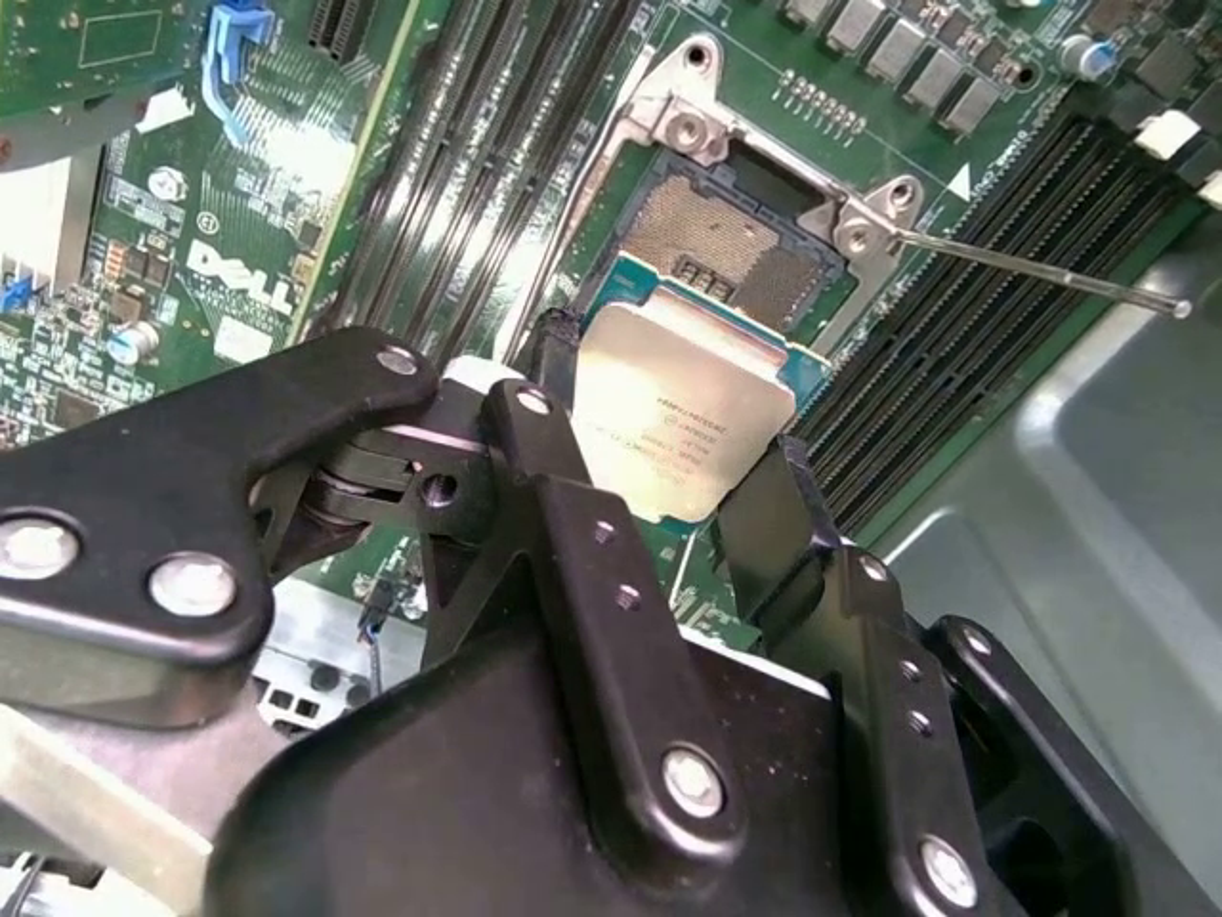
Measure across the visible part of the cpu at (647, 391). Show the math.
Real size ≈ 4.3 cm
Opposite edges: (577, 355), (763, 452)
Size in the image = √((763 − 577)² + (452 − 355)²) = 210 px
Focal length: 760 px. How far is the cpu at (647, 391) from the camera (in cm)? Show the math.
Depth = focal length × real size ÷ size in the image = 760 × 4.3 ÷ 210 = 15.6 cm
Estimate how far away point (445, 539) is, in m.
0.111
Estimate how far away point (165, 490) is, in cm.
6.7
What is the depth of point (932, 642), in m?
0.116
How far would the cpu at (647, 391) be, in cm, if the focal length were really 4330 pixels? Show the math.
Depth = focal length × real size ÷ size in the image = 4330 × 4.3 ÷ 210 = 88.7 cm
